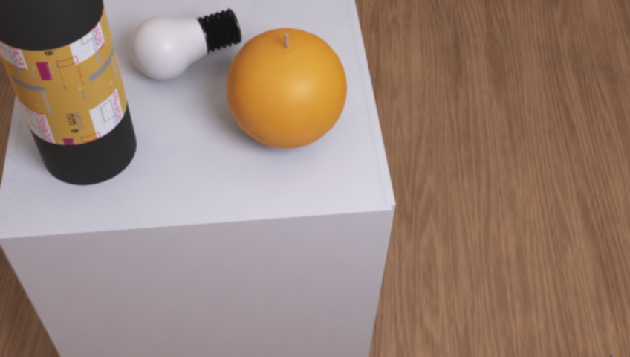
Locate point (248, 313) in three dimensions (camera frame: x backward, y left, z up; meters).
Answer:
(-0.583, 0.048, -0.098)

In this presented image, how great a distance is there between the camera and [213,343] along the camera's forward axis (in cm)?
61.7

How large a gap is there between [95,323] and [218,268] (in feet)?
0.364

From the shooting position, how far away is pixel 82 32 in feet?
1.357

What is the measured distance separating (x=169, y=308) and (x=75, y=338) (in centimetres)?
8.0

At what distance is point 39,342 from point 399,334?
0.324 m

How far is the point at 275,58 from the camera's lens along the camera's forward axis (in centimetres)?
47.5

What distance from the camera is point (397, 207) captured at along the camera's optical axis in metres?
0.817

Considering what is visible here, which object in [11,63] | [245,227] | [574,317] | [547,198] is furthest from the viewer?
[547,198]

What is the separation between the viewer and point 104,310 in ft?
1.831

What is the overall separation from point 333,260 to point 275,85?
5.22 inches

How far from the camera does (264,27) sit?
0.591m

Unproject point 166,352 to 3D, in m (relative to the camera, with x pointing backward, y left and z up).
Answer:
(-0.620, 0.115, -0.134)

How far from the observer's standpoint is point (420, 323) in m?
0.739

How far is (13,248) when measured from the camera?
48.6 cm

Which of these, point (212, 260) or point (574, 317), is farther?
point (574, 317)

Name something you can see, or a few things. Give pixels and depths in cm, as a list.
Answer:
- bulb (180, 42): 53.1 cm

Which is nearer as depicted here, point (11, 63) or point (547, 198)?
point (11, 63)
